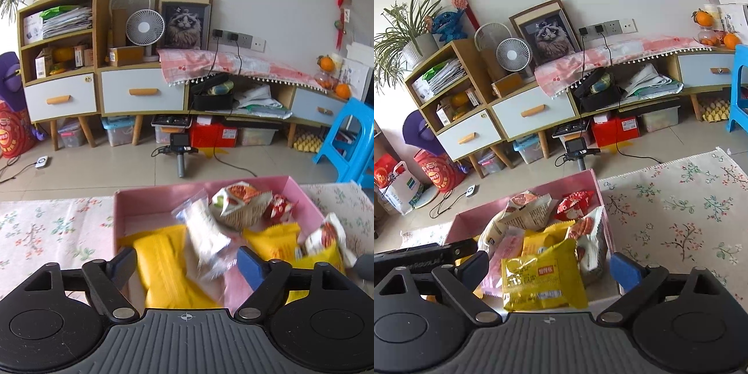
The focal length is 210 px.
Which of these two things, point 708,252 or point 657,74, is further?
point 657,74

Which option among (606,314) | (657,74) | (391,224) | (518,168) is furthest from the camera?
(391,224)

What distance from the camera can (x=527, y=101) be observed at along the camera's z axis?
3.087 ft

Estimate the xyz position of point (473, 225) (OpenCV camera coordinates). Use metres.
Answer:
(-0.158, 0.069, 0.359)

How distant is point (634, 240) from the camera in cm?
24.6

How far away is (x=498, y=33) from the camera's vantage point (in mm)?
905

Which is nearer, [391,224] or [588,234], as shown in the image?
[588,234]

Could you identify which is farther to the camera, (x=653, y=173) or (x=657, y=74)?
(x=657, y=74)

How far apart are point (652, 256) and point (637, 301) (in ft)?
0.595

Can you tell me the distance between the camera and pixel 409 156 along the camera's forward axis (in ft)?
4.772

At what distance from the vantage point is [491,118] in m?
1.005

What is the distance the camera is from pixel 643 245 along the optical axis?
0.773ft

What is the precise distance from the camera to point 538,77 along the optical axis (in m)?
0.892

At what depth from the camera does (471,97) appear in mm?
1064

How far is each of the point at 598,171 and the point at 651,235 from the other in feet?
2.307

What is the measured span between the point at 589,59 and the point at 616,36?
0.321 metres

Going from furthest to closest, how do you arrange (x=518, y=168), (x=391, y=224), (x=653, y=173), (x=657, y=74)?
(x=391, y=224), (x=518, y=168), (x=657, y=74), (x=653, y=173)

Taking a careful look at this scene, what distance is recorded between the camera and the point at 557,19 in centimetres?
87.4

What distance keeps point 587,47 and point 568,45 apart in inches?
4.00

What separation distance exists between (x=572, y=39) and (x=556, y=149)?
0.639 m

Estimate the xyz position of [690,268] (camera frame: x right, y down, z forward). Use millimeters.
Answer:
(142, 85, 190)

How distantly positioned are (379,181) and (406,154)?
34.1 centimetres

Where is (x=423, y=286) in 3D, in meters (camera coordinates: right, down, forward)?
(-0.058, 0.041, 0.069)
